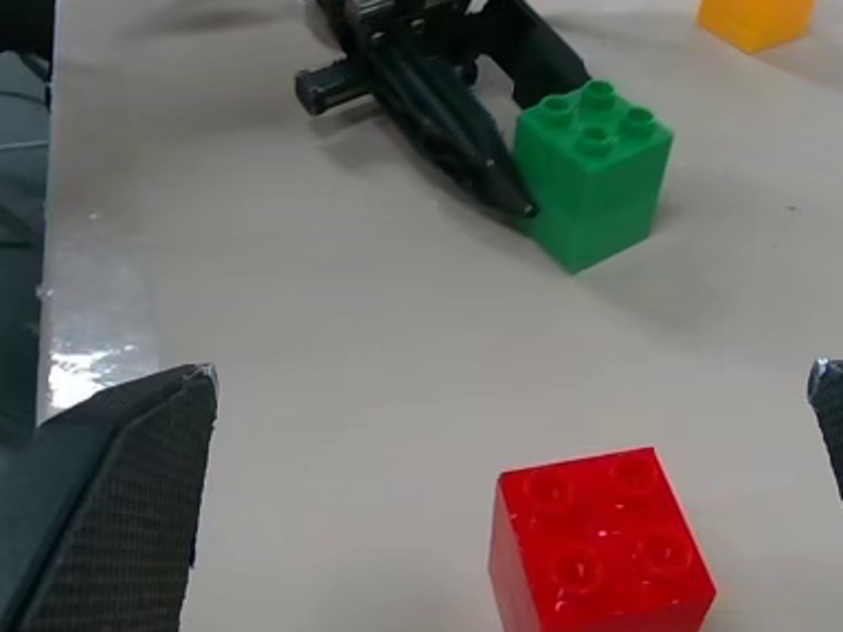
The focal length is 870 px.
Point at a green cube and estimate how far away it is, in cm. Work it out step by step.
Location: (591, 150)
Edge pixels: (556, 96), (630, 243)
Size in pixels = sqrt((630 - 556)^2 + (243 - 96)^2) = 165 px
Actual size ≈ 4.7 cm
Distance = focal length * actual size / size in pixels = 870 * 4.7 / 165 = 24.8 cm
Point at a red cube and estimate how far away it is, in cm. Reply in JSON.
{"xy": [602, 582], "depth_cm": 14.3}
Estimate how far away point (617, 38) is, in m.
0.336
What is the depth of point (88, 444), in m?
0.073
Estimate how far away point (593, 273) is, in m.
0.245
